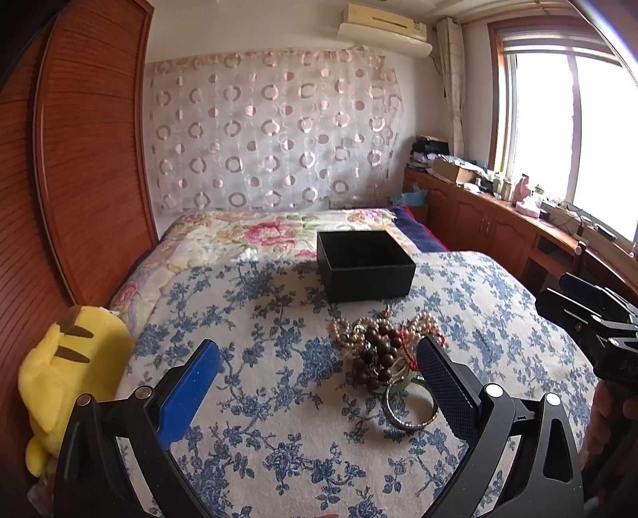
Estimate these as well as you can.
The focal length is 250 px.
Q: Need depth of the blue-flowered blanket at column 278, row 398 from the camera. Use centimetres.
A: 22 centimeters
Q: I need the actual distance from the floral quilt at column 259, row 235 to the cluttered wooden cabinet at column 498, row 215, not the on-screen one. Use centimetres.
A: 143 centimeters
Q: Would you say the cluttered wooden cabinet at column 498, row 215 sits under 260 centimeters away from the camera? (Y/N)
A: Y
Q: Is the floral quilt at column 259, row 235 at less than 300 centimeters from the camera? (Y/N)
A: Y
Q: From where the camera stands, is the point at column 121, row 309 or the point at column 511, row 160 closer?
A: The point at column 121, row 309
